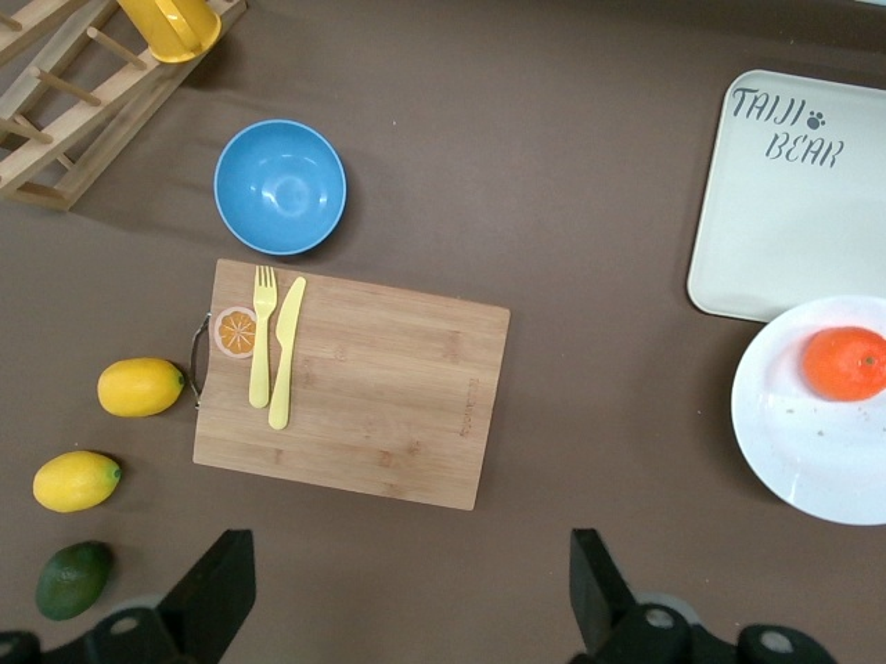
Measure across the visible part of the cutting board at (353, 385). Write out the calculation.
Actual size ~ 32.5 cm
Edge pixels: (208, 360), (491, 410)
Apparent size = sqrt((491 - 208)**2 + (410 - 360)**2) = 287 px
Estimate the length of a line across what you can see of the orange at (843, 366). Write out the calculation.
Actual size ~ 8.0 cm
Edge pixels: (843, 327), (843, 400)
Apparent size = 400 - 327 = 73 px
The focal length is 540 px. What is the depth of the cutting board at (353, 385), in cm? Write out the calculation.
Distance from the camera = focal length * actual size / apparent size = 540 * 32.5 / 287 = 61.1 cm
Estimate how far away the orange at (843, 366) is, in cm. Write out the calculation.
Distance from the camera = focal length * actual size / apparent size = 540 * 8.0 / 73 = 59.2 cm
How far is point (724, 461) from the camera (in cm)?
62.7
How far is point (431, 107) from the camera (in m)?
0.59
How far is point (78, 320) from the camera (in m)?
0.61
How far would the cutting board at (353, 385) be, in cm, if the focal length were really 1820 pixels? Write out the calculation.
Distance from the camera = focal length * actual size / apparent size = 1820 * 32.5 / 287 = 206.1 cm
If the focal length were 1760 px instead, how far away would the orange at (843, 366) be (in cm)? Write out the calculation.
Distance from the camera = focal length * actual size / apparent size = 1760 * 8.0 / 73 = 192.9 cm
